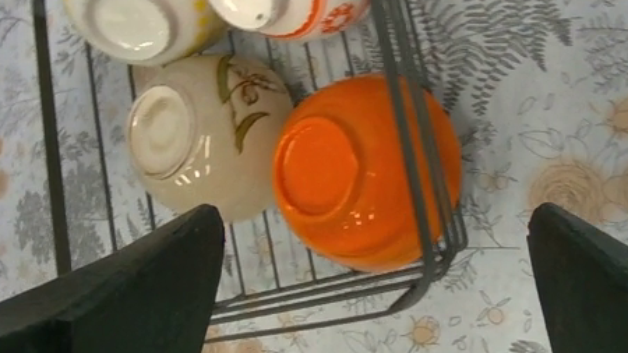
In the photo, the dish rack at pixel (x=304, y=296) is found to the left of the gripper.
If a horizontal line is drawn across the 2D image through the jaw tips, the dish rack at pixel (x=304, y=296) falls below it.
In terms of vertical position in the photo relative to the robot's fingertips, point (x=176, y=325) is further down.
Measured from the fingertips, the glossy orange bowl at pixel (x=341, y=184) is 6 inches away.
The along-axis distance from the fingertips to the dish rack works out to 4 inches.
